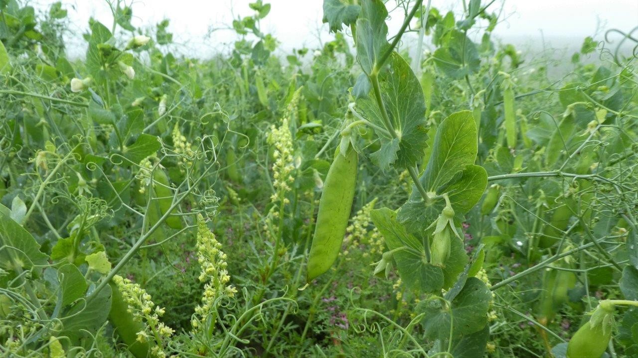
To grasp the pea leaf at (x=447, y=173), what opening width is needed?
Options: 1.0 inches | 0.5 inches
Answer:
1.0 inches
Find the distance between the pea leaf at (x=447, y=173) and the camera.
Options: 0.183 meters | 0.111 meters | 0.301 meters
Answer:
0.301 meters
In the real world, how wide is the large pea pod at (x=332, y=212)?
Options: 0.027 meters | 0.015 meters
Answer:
0.015 meters
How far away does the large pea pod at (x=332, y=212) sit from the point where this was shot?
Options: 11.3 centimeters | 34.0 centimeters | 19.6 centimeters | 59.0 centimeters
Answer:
34.0 centimeters
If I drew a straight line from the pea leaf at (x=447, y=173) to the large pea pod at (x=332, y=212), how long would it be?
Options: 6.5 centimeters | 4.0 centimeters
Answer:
6.5 centimeters
